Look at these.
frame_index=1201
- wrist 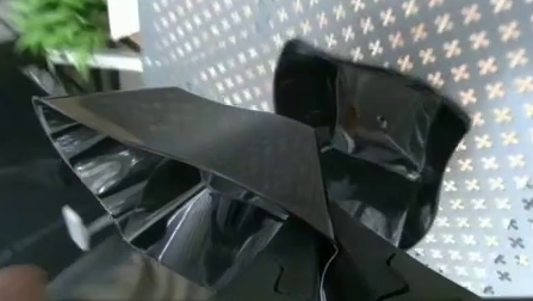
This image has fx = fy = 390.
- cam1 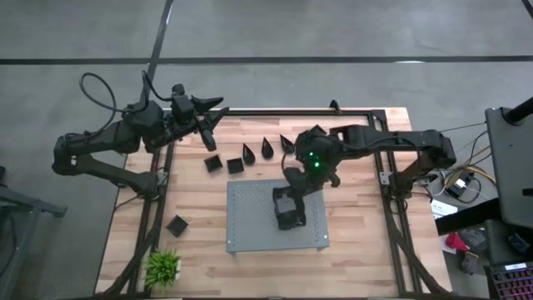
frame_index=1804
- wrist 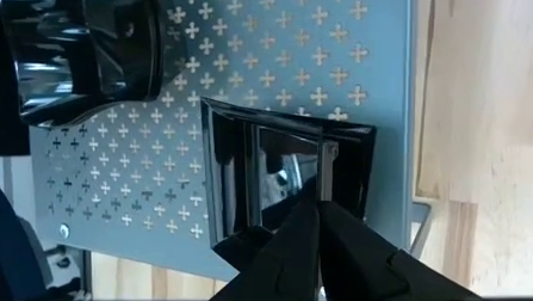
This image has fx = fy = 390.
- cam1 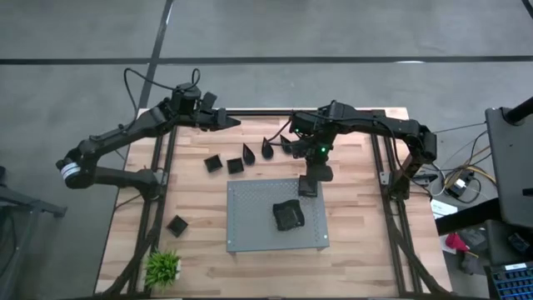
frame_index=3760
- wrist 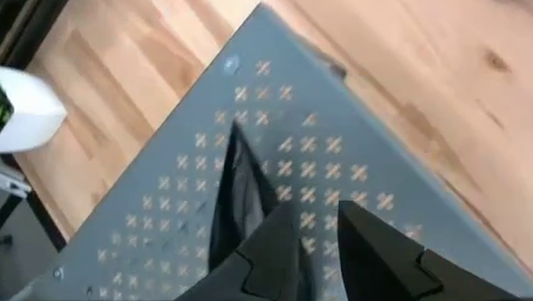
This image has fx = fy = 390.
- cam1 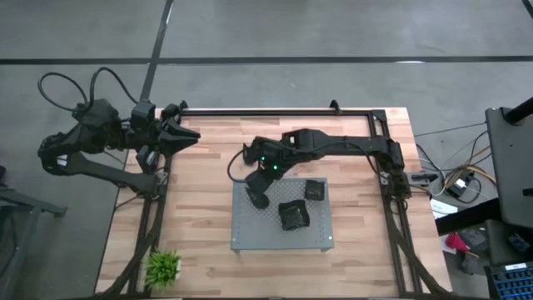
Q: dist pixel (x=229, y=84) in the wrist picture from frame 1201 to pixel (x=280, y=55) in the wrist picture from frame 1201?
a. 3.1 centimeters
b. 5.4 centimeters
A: b
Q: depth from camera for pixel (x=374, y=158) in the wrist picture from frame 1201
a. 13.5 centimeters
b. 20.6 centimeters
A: b
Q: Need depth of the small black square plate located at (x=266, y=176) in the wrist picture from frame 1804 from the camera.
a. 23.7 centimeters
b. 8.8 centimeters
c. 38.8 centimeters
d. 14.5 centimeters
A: d
